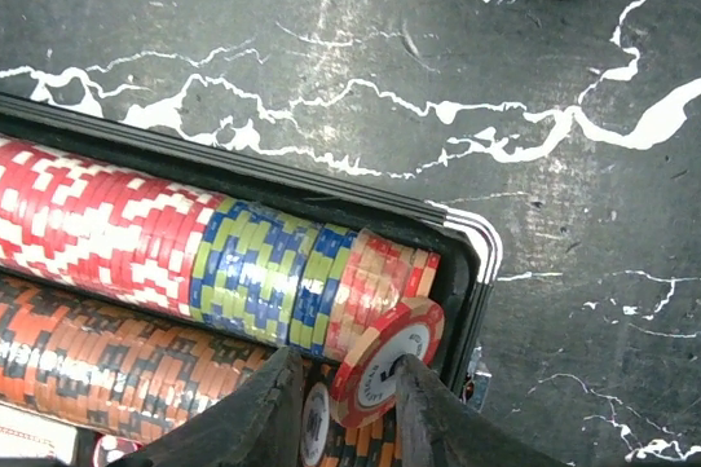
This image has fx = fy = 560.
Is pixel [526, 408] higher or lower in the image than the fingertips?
Lower.

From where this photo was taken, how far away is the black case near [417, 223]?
0.163 metres.

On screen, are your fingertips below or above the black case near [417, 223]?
Below.

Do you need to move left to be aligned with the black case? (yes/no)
No.

